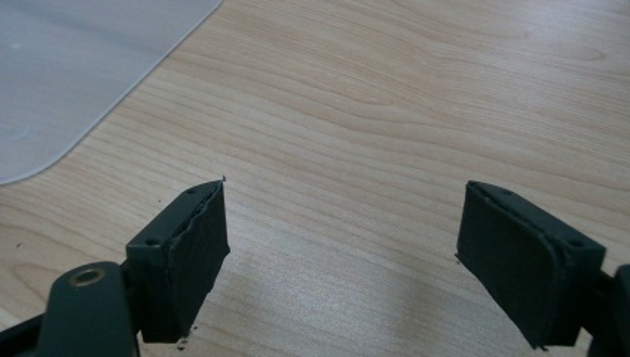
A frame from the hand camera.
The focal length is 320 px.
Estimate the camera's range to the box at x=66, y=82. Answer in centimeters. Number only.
17.0
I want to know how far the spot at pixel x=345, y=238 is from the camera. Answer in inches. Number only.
5.3
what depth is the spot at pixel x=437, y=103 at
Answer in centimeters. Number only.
17.8
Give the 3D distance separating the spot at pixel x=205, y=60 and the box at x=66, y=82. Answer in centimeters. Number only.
7.3
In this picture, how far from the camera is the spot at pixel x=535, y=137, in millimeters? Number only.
168
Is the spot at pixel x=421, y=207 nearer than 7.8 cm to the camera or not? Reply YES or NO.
NO
